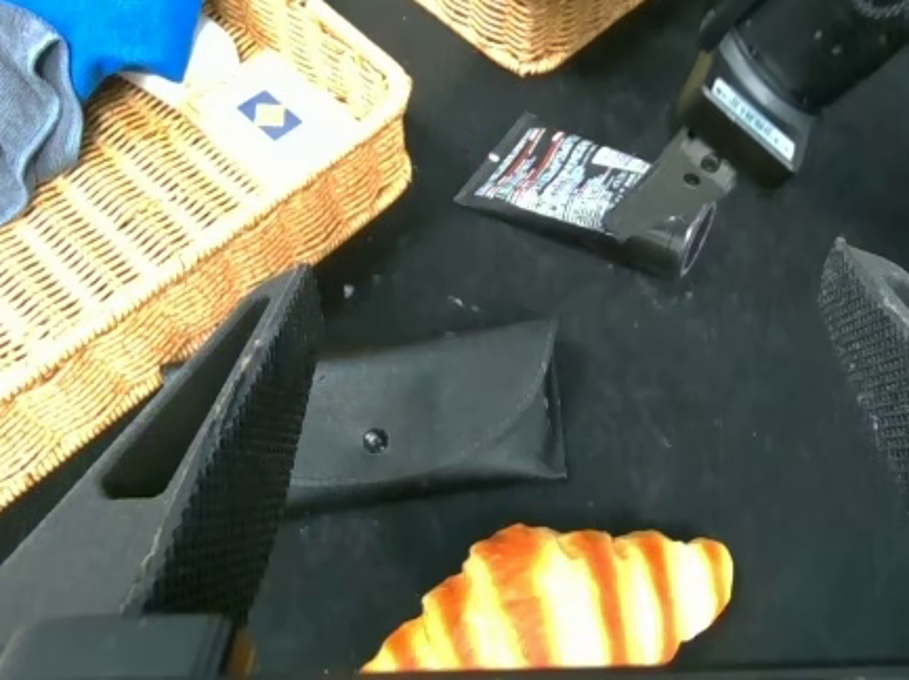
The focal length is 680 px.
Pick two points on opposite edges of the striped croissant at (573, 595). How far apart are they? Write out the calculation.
True size ≈ 12.2 cm
Opposite edges: (425, 598), (730, 593)
Size in the image = √((730 − 425)² + (598 − 593)²) = 305 px
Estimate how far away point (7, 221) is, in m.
0.334
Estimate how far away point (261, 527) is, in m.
0.094
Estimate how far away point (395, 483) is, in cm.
28.4
